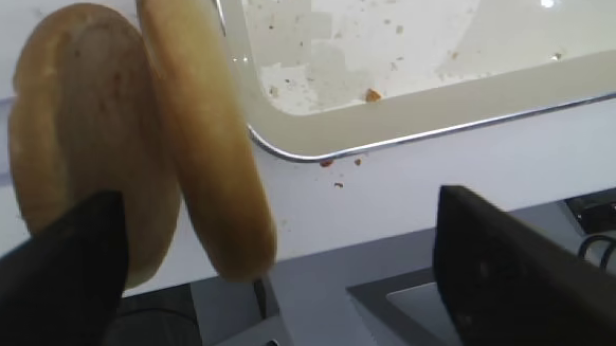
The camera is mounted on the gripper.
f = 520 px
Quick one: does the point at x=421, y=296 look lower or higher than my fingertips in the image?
Lower
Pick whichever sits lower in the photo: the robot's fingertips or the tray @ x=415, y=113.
The robot's fingertips
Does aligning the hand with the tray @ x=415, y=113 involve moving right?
Yep
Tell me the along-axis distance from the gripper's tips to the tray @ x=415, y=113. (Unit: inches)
Roughly 3.6 inches
